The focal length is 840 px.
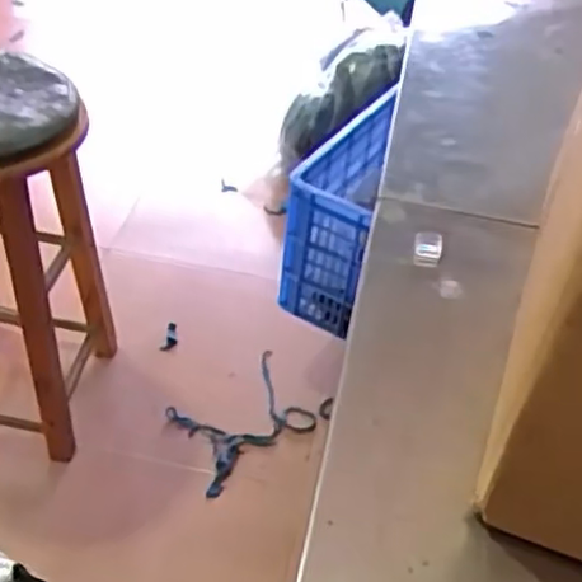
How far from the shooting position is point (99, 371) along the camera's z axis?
5.292ft

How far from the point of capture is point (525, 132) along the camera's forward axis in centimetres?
69.3

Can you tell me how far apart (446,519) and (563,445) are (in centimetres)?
8.2

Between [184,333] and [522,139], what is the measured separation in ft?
3.616

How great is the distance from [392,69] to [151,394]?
92.6 cm

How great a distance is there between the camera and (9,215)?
1.166 m

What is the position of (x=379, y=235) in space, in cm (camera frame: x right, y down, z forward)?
(6.0, -3.8, 57.6)

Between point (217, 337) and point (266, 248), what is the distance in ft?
1.667

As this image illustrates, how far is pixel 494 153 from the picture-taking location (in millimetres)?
677

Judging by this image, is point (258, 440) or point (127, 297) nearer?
point (258, 440)

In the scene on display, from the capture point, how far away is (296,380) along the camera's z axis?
1.614 metres

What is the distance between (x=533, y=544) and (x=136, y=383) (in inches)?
49.76

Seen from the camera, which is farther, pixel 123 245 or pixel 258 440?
pixel 123 245

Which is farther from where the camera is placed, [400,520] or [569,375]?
[400,520]

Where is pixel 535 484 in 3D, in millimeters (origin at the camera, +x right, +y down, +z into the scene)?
(106, 84, 368)

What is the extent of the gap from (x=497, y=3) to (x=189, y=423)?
1461mm

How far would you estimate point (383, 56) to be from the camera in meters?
1.961

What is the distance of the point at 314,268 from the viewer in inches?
56.44

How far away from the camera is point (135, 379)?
5.243ft

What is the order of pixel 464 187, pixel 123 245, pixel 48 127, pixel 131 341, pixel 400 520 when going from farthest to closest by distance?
pixel 123 245
pixel 131 341
pixel 48 127
pixel 464 187
pixel 400 520

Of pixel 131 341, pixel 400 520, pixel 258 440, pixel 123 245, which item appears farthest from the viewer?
pixel 123 245

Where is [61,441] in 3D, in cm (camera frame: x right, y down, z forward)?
(-39.0, 25.6, 140.5)

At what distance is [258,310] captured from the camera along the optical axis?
5.752 feet
